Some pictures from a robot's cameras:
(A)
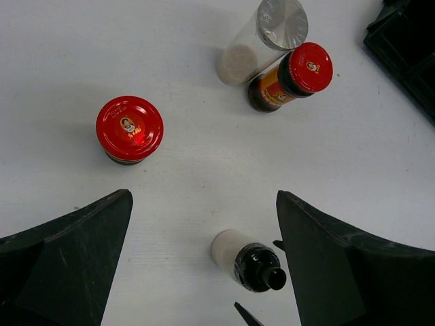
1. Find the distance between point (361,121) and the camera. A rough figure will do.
It's about 55 centimeters away.
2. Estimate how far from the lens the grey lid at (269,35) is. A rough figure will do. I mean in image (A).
Close to 31 centimeters.
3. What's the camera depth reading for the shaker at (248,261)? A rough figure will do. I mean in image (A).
Close to 33 centimeters.
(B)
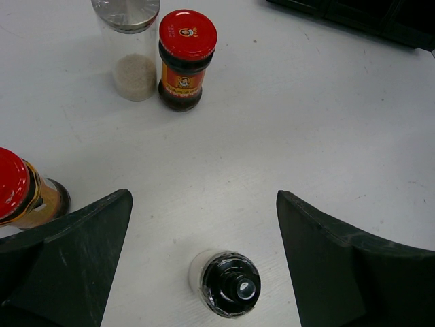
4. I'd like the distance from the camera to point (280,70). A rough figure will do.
48 centimeters or so.
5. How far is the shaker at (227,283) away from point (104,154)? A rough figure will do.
That's roughly 25 centimeters.
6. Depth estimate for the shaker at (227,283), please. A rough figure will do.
It's about 23 centimeters away.
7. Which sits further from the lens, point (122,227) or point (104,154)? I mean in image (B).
Point (104,154) lies farther out.
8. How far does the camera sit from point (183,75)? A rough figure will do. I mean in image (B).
About 33 centimeters from the camera.
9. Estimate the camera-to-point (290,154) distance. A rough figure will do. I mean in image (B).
Its depth is about 43 centimeters.
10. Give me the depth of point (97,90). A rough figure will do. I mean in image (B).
40 centimeters from the camera.
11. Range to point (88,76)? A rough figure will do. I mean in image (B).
Around 40 centimeters.
